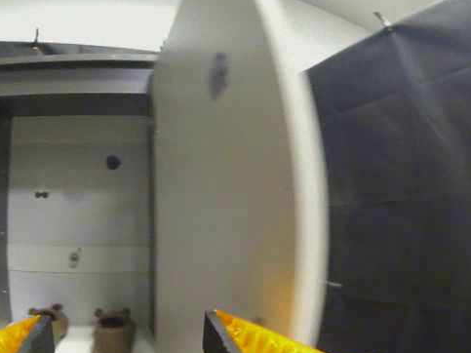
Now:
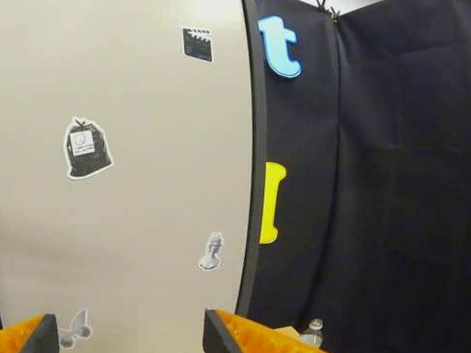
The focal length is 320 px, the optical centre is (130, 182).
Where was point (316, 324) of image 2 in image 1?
out of view
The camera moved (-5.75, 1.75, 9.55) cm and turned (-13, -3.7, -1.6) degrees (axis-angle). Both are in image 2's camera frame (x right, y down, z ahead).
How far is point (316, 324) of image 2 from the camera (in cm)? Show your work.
Match in image 1: out of view, so can't triangulate
Estimated depth: about 51.4 cm
